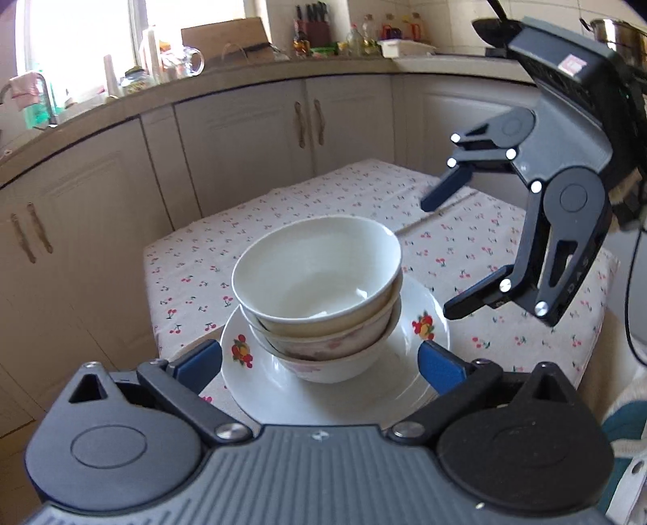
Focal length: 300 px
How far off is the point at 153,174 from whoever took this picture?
64.1 cm

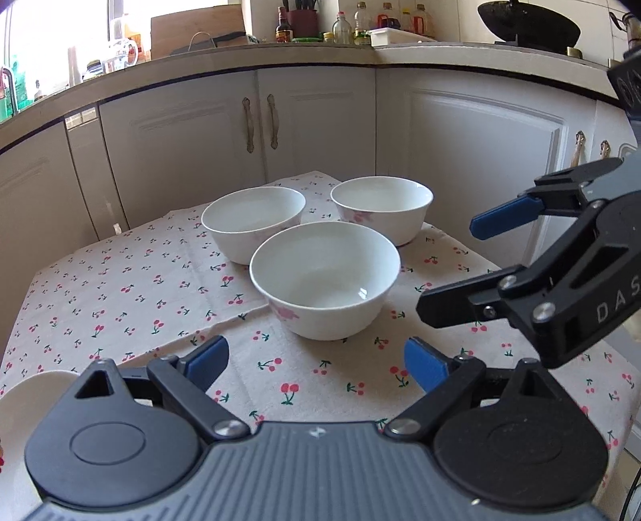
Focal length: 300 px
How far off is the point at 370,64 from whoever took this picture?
67.8 cm

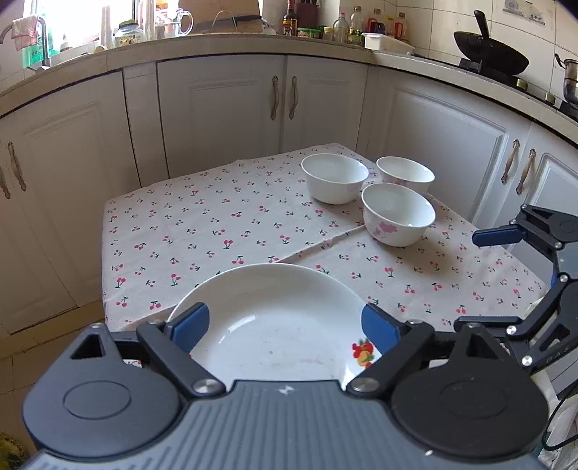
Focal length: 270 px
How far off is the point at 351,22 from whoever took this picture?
88.0 cm

